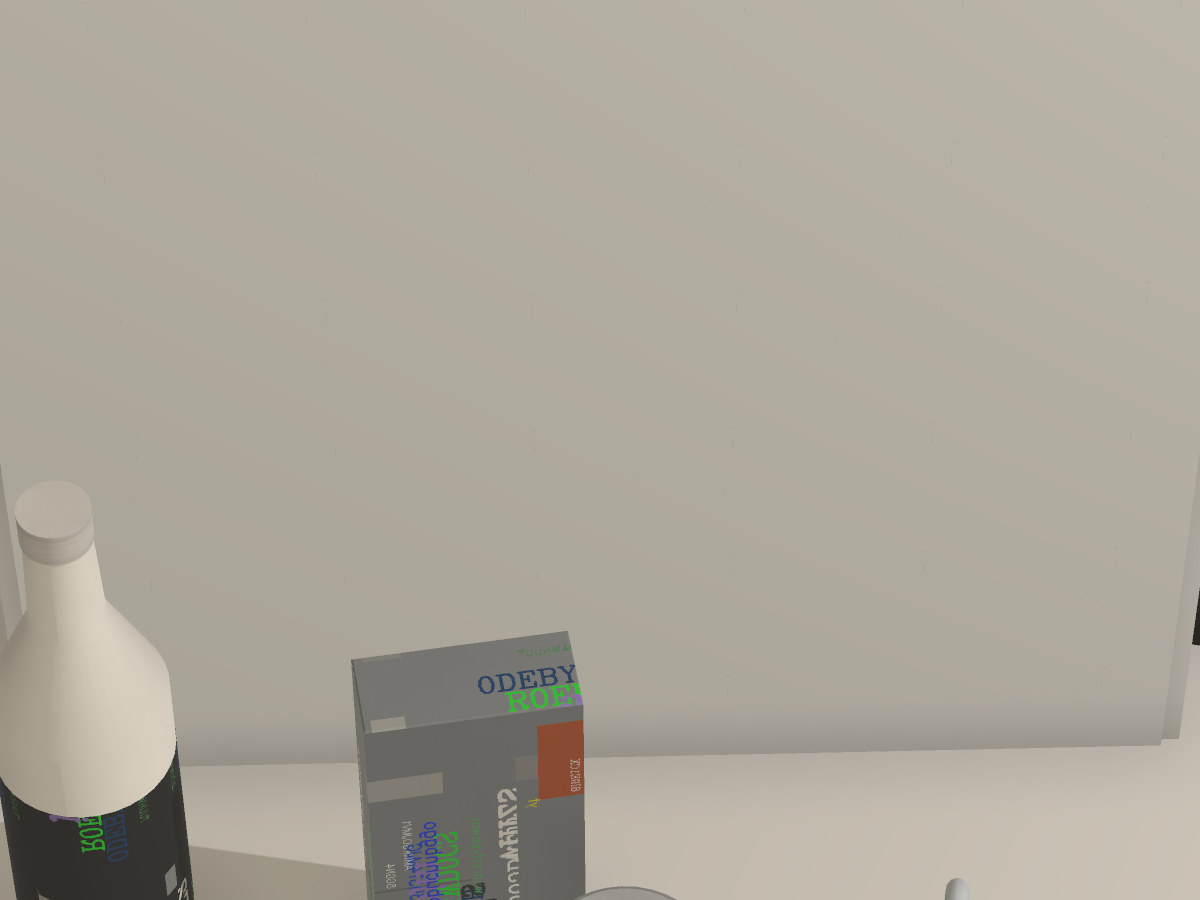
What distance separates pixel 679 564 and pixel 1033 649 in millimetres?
170

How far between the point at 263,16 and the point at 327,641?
0.380 meters

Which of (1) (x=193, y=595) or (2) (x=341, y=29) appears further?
(1) (x=193, y=595)

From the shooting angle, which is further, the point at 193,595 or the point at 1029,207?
the point at 193,595

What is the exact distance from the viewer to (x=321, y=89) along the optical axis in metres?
1.900

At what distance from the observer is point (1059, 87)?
1.909 m

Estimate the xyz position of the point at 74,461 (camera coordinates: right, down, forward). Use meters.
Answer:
(-0.221, 0.005, 2.061)

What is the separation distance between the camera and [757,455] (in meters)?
2.069

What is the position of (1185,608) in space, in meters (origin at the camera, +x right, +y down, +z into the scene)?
(0.258, 0.070, 2.158)

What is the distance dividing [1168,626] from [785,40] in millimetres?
405

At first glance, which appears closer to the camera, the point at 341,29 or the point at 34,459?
the point at 341,29

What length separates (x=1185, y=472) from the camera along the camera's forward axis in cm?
208.4

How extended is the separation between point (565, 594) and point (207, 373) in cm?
20.8

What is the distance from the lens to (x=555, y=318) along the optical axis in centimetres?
200.2

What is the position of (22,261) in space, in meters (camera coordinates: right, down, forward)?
(-0.232, -0.076, 1.969)

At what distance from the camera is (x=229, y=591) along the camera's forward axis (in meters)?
2.128

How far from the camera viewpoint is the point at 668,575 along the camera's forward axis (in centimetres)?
212.7

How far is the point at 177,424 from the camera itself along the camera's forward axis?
2045 millimetres

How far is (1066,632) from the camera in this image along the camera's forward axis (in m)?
2.163

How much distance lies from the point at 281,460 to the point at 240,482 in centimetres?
2.3

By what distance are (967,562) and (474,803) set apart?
24.9 cm
